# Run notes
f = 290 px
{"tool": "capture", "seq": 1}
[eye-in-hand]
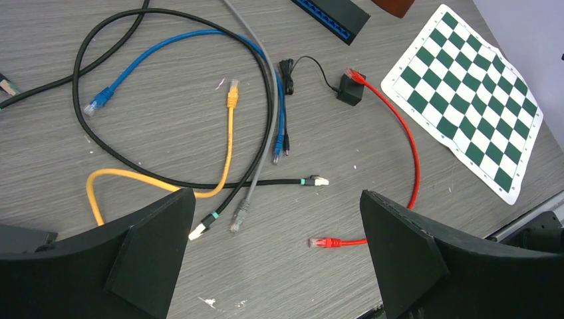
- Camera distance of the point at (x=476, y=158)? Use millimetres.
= 537
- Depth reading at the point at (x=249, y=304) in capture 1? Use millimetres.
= 347
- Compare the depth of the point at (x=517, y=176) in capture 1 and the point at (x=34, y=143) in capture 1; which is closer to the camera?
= point at (x=34, y=143) in capture 1
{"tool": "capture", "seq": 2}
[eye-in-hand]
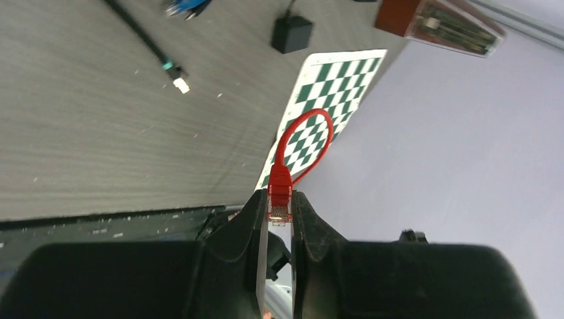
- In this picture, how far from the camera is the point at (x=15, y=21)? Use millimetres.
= 180
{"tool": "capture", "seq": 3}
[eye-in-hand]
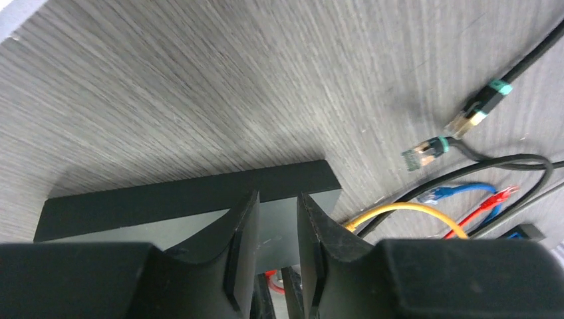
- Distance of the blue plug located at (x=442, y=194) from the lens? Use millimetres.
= 260
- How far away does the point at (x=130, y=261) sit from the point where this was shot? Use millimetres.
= 32
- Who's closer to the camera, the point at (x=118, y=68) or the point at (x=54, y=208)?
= point at (x=118, y=68)
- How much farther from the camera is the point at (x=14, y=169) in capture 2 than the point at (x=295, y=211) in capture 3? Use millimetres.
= 57
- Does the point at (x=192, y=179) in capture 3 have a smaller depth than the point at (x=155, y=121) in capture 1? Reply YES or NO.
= YES
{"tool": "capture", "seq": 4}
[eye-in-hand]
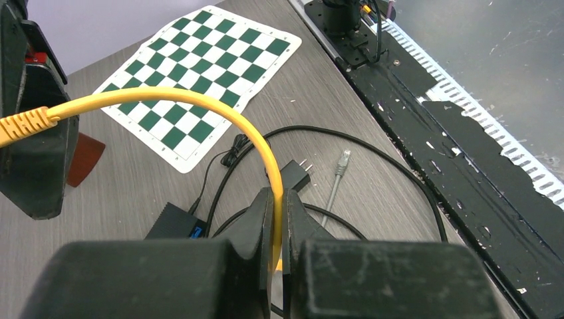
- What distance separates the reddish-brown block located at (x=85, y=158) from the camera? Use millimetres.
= 510
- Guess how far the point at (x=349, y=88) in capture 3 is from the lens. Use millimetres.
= 154
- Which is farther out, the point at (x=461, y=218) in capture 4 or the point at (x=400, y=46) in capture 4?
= point at (x=400, y=46) in capture 4
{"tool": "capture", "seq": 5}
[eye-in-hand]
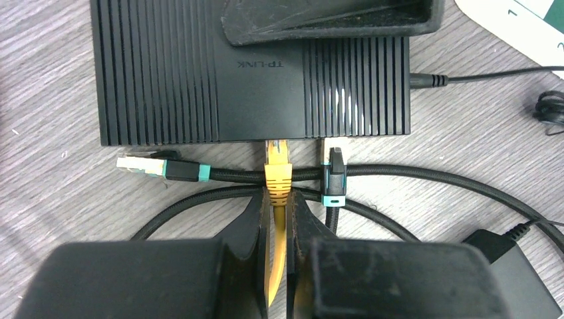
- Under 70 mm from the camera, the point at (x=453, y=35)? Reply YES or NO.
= NO
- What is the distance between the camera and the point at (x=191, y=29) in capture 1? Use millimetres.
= 438
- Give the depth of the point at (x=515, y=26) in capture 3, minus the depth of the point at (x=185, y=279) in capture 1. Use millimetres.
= -176
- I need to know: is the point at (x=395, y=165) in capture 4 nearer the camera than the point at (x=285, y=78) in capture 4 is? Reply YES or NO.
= YES
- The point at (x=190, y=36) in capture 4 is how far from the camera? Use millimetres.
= 632
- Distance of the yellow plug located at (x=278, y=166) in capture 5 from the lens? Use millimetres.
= 140
